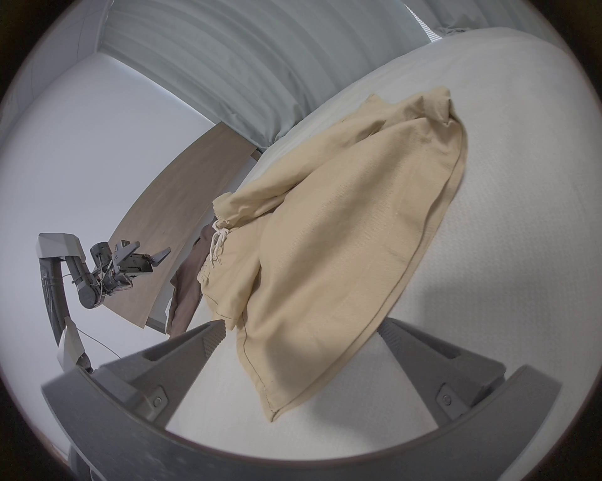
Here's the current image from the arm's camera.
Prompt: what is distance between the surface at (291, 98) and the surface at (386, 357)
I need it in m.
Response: Roughly 1.268 m

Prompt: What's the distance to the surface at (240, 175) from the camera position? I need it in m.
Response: Roughly 1.149 m

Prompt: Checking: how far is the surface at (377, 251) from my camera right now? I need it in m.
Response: Roughly 0.090 m

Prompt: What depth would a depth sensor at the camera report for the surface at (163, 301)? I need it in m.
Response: Roughly 0.671 m

